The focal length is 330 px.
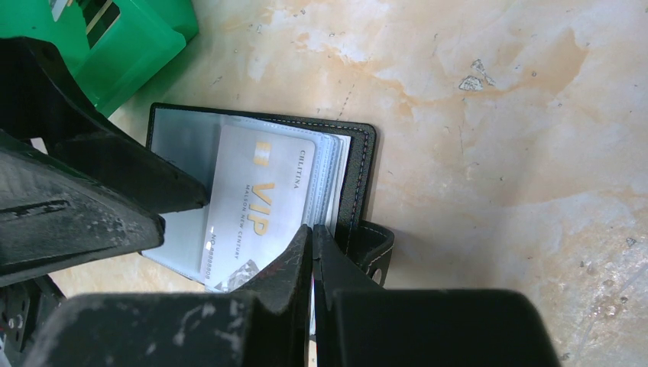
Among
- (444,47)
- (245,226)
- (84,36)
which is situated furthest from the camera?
(84,36)

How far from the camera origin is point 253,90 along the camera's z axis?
0.587ft

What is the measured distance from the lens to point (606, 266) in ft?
0.342

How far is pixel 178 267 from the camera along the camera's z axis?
192 mm

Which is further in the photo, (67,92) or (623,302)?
(67,92)

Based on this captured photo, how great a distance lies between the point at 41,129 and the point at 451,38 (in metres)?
0.203

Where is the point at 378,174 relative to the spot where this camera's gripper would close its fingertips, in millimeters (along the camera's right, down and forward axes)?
(27, -25, -6)

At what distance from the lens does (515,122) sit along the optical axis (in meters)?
0.117

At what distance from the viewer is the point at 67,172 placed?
120 mm

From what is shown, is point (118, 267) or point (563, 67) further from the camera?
point (118, 267)

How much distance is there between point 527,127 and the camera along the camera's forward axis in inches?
4.53

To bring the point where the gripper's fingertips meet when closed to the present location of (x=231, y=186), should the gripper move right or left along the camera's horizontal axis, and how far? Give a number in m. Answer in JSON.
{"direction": "left", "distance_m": 0.044}

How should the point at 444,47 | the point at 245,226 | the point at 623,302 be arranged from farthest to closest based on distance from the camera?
the point at 245,226 → the point at 444,47 → the point at 623,302

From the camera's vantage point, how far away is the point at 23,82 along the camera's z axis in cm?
16.4

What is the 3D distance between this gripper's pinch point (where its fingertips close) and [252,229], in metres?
0.034

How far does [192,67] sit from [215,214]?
0.316 ft

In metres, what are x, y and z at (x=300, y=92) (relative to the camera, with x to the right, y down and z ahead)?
(-0.012, -0.046, 0.164)

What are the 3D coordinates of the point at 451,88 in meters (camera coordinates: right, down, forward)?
(0.050, -0.038, 0.128)

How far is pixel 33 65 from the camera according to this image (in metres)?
0.161

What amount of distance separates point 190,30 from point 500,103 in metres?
0.171

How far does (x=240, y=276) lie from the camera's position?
0.166 metres

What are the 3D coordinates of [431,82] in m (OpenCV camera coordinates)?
(0.043, -0.041, 0.132)

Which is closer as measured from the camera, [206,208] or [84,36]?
[206,208]

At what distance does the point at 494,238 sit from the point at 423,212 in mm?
27

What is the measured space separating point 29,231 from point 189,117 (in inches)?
3.73

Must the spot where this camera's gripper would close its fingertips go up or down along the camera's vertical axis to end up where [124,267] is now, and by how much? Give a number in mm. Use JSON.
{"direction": "down", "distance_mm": 41}

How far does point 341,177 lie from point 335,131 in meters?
0.021
